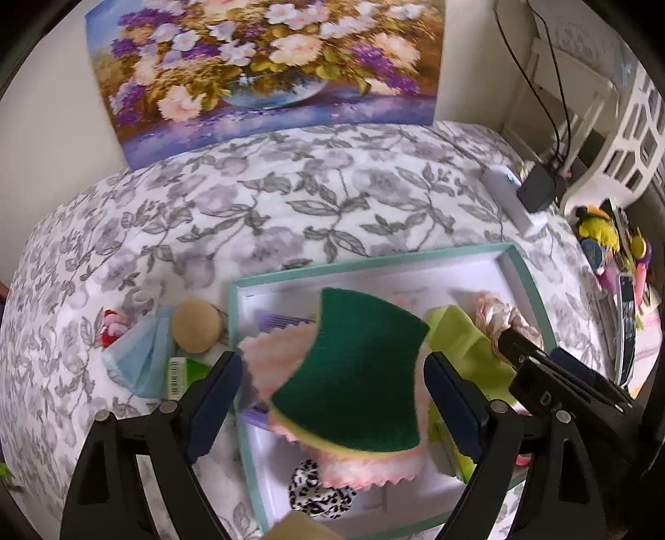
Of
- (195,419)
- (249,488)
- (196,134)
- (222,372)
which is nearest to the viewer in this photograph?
(195,419)

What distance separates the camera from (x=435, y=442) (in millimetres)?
171

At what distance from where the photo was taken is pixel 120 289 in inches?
9.39

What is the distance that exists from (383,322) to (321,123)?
0.371 metres

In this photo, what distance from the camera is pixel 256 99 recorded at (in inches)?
12.42

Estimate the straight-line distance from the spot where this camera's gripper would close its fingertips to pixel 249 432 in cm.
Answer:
10.6

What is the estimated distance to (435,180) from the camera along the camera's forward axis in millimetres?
309

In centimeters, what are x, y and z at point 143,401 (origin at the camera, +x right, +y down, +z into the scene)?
(-18.6, 11.5, 18.3)

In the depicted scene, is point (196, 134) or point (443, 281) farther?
point (196, 134)

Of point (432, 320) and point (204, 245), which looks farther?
point (204, 245)

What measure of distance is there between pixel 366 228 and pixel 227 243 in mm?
154

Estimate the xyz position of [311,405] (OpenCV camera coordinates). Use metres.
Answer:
(-0.009, 0.055, 0.108)

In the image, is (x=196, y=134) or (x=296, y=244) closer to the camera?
(x=296, y=244)

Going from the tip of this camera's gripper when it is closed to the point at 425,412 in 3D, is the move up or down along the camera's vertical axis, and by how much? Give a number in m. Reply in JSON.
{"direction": "down", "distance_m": 0.050}

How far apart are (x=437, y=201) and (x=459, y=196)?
40mm

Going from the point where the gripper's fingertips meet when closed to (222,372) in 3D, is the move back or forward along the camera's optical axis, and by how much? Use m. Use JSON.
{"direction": "back", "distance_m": 0.037}

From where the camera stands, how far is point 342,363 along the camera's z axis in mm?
127

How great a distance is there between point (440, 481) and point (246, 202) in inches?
14.09

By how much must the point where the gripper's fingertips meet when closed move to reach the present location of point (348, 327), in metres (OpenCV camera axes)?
(0.011, -0.010, 0.016)

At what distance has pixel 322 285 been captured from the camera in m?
0.235

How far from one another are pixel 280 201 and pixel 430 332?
0.718 ft

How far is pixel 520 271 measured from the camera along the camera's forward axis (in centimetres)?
22.1

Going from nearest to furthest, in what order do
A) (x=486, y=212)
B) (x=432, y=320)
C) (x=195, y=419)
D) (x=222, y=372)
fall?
(x=195, y=419), (x=222, y=372), (x=432, y=320), (x=486, y=212)

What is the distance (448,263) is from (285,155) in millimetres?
265

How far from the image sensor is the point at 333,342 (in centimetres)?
13.7

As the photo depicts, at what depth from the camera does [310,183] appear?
0.991 ft

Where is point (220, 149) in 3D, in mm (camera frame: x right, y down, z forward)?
(-184, -226, 352)
